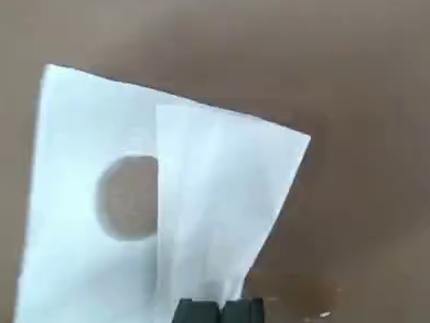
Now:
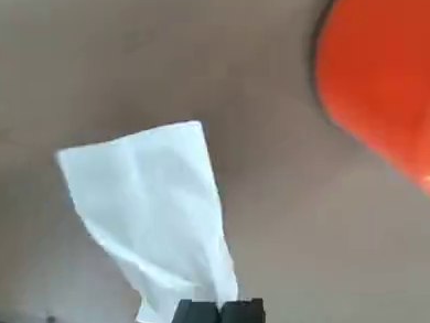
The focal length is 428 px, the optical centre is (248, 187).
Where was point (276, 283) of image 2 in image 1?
out of view
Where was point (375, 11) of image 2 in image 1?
out of view
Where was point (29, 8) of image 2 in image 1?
out of view
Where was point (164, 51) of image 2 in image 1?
out of view
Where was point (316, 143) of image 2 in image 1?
out of view
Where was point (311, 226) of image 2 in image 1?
out of view
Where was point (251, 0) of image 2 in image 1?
out of view
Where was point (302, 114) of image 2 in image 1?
out of view
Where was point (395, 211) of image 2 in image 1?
out of view
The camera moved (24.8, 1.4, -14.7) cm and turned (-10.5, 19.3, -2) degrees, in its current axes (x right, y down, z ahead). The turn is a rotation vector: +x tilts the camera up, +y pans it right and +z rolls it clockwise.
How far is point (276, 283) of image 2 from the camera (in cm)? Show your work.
Same point in image 1: out of view, so can't triangulate
Estimated depth ~ 57.0 cm
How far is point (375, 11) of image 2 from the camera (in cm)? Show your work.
Same point in image 1: out of view, so can't triangulate
Estimated depth ~ 33.3 cm
